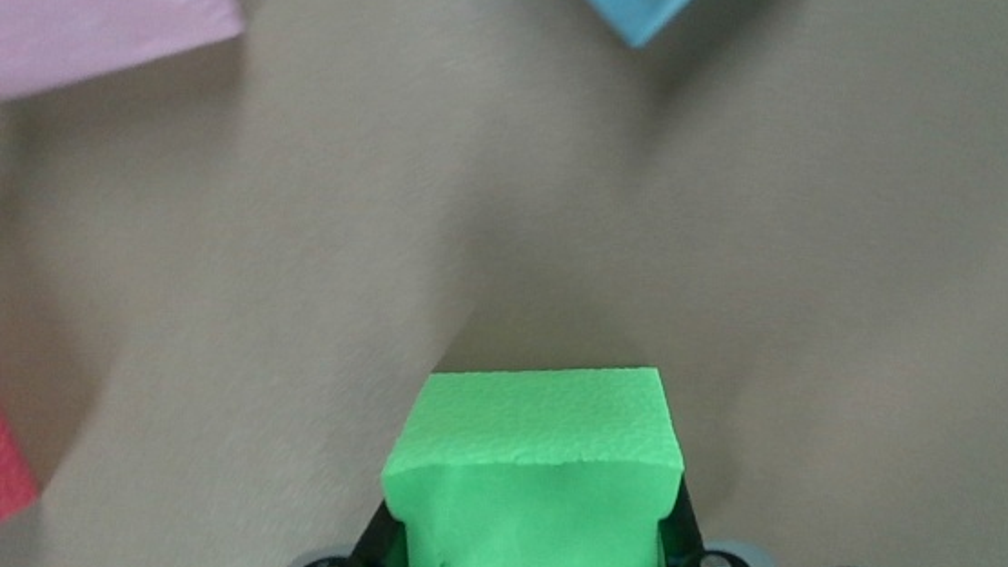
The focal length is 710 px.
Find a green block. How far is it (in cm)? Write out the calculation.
Position in the image: (531, 482)
Edges: (405, 525), (656, 525)
Size in pixels = 656 − 405 = 251 px
Actual size ≈ 4.6 cm
Distance from the camera = focal length × actual size / size in pixels = 710 × 4.6 / 251 = 13.0 cm
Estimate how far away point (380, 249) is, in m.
0.18
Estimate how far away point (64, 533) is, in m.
0.19
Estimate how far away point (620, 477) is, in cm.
12.7
